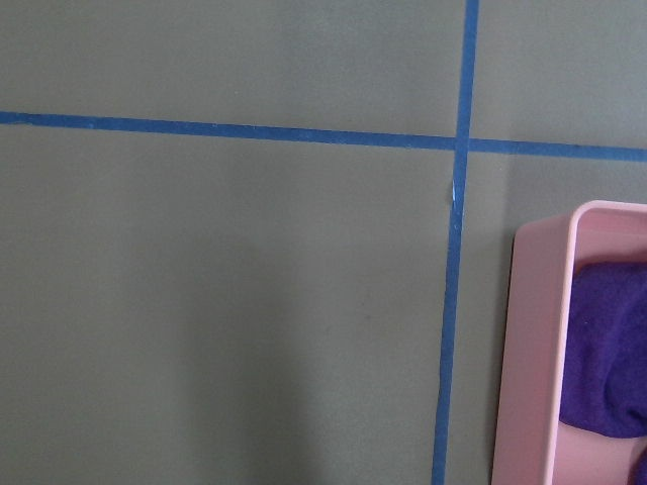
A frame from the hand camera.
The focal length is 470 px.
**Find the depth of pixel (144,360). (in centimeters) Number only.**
37

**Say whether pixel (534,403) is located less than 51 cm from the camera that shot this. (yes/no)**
Yes

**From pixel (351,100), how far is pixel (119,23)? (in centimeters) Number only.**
19

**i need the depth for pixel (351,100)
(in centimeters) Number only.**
36

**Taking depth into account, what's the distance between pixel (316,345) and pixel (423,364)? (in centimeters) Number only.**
8

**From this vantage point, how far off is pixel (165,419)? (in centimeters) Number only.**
37

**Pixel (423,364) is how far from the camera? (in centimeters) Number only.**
36

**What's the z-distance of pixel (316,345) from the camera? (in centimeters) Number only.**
37

